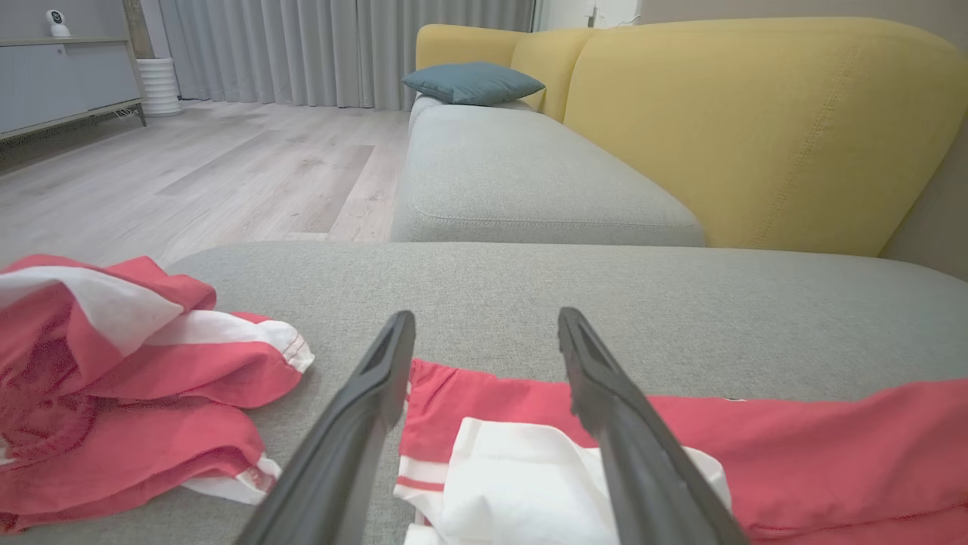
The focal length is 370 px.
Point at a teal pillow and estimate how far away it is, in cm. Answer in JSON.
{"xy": [475, 84], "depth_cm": 152.1}
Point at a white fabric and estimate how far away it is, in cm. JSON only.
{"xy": [525, 489], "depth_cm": 15.5}
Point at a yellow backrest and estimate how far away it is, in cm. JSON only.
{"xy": [784, 118], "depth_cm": 56.0}
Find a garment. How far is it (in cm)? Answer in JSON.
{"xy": [132, 368], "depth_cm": 18.8}
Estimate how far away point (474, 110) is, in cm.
134.8
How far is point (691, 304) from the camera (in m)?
0.33
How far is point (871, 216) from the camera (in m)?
0.59
